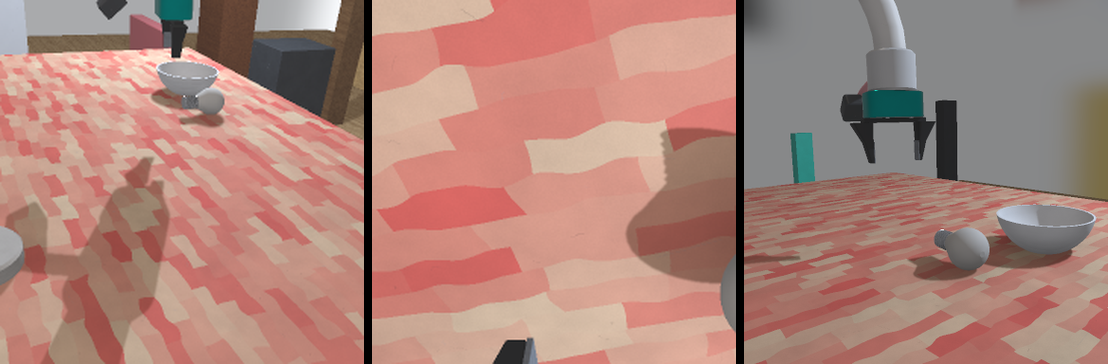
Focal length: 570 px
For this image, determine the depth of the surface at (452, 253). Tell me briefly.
Depth: 283 millimeters.
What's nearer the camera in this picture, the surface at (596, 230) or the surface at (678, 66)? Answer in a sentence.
The nearer one is the surface at (678, 66).
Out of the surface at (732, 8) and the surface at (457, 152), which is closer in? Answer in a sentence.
I'd say the surface at (732, 8).
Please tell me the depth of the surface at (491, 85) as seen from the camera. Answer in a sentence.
That's 227 millimeters.
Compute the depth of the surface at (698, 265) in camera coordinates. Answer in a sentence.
It's about 272 millimeters away.
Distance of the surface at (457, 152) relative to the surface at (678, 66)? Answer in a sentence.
It comes to 97 millimeters.
